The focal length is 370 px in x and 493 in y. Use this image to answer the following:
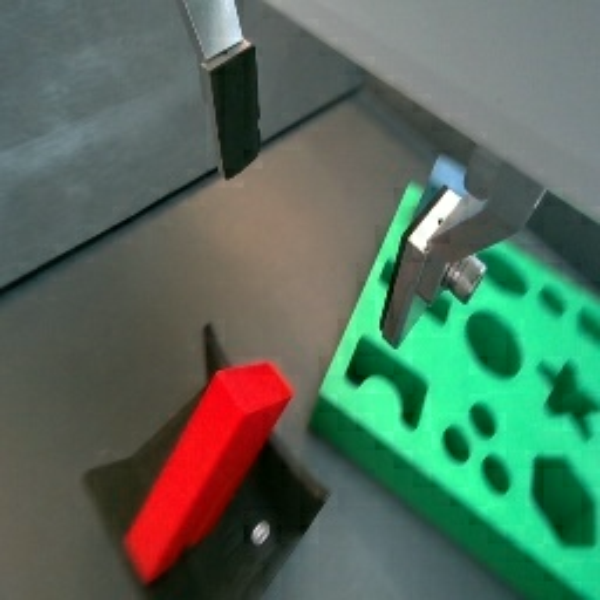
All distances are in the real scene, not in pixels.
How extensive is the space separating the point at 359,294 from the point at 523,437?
0.578ft

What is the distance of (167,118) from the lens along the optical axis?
0.401m

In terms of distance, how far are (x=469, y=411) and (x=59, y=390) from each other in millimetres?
337

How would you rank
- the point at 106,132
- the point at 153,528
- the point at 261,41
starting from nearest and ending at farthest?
the point at 153,528 → the point at 106,132 → the point at 261,41

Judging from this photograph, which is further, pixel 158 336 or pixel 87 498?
pixel 158 336

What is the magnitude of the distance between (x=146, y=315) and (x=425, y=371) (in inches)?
9.89

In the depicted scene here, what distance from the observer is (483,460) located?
0.920 ft

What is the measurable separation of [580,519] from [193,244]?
38.4 centimetres

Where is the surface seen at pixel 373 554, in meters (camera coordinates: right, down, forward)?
(0.062, 0.146, 0.279)

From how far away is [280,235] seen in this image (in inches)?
16.21

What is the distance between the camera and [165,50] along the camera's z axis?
39.9 centimetres

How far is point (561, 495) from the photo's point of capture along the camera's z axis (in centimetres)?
29.4

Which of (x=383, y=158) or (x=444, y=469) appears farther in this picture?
(x=383, y=158)

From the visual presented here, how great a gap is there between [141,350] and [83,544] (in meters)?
0.119

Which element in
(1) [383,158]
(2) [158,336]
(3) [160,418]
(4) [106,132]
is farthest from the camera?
(1) [383,158]

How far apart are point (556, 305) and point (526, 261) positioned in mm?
44

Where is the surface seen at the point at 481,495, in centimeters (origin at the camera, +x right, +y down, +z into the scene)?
(13.5, 10.6, 26.0)

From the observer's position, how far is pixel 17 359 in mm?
302

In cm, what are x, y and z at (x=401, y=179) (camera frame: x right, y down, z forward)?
(14.7, -12.2, 49.2)

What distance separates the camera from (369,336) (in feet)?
1.010

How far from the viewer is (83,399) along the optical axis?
0.972 feet

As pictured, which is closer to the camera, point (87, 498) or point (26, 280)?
point (87, 498)

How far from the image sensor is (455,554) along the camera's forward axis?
11.34 inches
